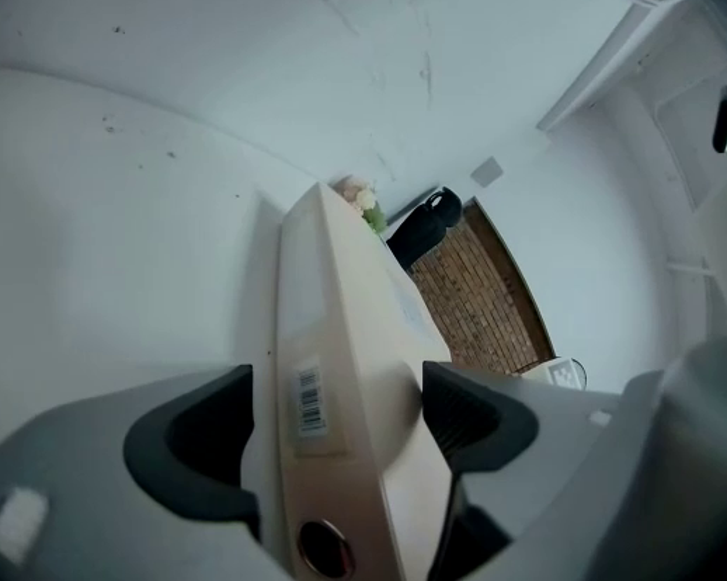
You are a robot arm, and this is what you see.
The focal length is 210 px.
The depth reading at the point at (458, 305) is 75.3 in.
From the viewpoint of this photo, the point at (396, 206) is 43.0 in away.
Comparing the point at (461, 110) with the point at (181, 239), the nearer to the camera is the point at (181, 239).
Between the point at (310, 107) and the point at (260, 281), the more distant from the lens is the point at (310, 107).
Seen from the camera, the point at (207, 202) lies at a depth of 5.0 in.
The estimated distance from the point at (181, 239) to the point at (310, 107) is 9.9 in.
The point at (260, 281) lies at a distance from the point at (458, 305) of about 79.3 in.
